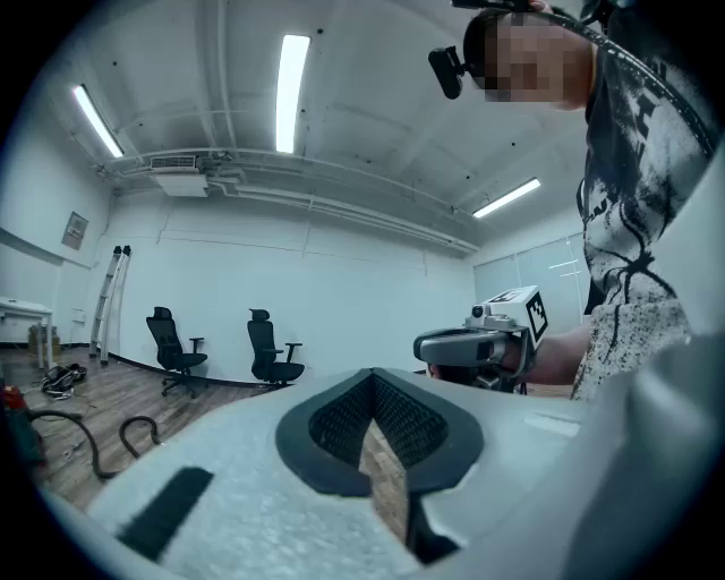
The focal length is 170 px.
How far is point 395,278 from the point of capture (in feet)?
10.461

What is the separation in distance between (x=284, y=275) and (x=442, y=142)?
3.154 m

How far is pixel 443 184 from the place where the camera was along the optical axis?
286.3cm

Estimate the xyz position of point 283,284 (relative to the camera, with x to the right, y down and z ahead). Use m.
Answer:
(-1.246, -0.008, 2.442)

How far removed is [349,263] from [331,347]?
1411mm

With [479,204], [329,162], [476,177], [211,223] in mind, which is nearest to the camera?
[329,162]

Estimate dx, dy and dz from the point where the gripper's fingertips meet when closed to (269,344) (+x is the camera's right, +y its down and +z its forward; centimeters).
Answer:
(-127.2, 72.4, 187.9)

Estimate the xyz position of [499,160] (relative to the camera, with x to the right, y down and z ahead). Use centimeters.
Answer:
(222.1, -209.7, 203.3)

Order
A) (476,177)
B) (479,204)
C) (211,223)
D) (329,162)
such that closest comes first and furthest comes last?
(329,162) < (211,223) < (476,177) < (479,204)

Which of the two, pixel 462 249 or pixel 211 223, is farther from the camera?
pixel 462 249

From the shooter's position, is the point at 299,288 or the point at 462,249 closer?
the point at 299,288

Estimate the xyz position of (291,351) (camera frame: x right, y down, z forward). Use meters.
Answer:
(-1.026, 0.918, 2.165)

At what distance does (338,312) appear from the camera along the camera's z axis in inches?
105.66

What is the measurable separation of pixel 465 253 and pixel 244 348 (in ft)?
16.641

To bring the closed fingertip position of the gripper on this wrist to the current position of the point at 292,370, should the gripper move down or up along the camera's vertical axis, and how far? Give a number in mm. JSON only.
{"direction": "down", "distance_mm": 987}

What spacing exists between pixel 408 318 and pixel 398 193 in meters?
2.319

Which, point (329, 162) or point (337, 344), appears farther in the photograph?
point (337, 344)

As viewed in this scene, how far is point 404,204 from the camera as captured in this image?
3.197 metres

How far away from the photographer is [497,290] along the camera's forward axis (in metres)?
3.138

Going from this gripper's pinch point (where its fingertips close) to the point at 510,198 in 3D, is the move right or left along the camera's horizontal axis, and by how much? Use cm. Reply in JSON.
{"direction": "right", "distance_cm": 203.5}

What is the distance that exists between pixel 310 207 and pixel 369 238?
1212 mm

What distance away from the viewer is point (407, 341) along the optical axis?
3.050 meters

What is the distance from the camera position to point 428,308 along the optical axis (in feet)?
10.993

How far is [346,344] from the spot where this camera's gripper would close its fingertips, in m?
2.706

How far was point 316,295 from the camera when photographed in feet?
8.539

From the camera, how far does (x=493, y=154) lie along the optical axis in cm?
196.6

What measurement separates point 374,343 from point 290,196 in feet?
8.686
